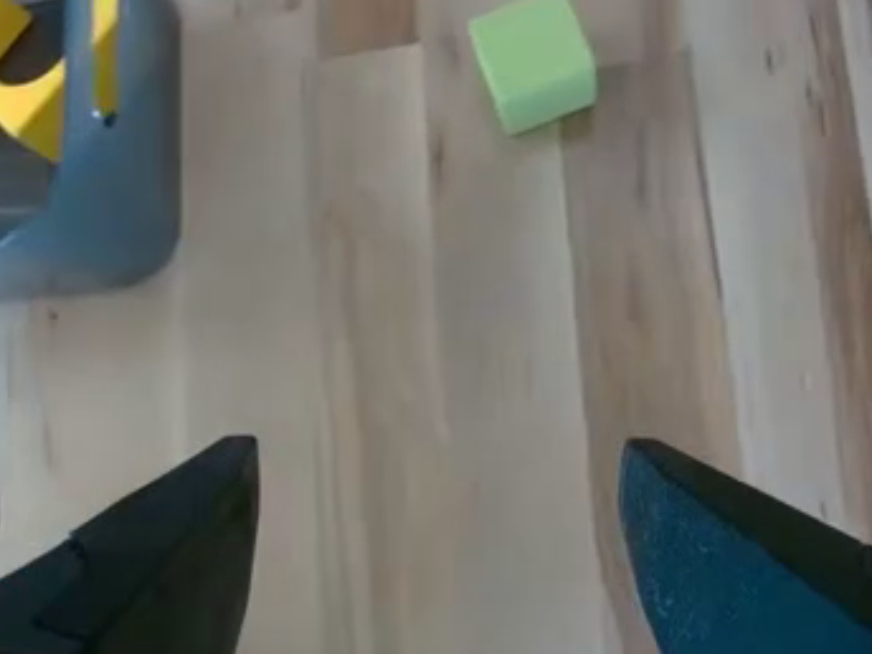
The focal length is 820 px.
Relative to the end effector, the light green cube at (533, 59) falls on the right.
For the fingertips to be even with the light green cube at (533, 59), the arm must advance 16 cm.
